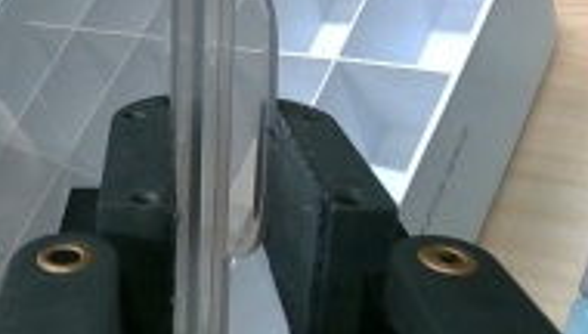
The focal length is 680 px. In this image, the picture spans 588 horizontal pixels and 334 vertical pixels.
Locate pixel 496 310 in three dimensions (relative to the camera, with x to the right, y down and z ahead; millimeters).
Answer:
(18, 13, 69)

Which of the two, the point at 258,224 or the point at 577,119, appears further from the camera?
the point at 577,119

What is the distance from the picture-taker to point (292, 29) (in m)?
0.35

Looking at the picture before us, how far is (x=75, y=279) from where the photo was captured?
0.07 metres

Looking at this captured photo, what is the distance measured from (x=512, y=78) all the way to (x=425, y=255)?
7.75 inches

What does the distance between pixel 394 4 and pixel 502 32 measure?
0.213 feet

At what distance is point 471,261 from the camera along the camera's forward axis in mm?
77

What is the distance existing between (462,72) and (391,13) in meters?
0.08

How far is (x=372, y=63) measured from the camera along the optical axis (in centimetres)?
26.6

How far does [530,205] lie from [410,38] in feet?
0.28

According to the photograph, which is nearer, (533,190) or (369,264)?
(369,264)

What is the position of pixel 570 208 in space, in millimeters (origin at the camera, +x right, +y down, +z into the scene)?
(97, 14, 269)

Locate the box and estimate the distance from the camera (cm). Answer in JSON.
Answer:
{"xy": [369, 4], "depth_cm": 28.0}

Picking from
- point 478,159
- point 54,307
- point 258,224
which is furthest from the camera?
point 478,159

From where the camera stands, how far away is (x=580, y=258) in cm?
26.0

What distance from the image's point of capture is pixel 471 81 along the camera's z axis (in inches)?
8.95

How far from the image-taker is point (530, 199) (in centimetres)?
27.7

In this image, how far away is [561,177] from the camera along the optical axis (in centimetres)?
27.5
